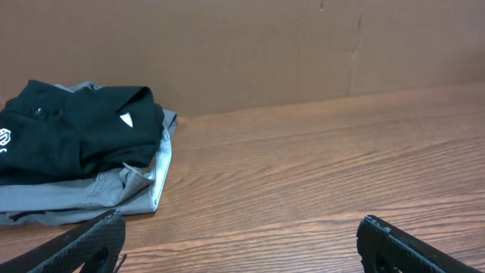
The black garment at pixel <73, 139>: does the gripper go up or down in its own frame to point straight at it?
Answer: Down
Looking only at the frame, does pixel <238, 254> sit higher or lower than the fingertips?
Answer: Lower
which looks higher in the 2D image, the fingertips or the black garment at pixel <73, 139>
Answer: The black garment at pixel <73, 139>
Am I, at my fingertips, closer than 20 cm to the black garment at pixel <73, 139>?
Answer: No
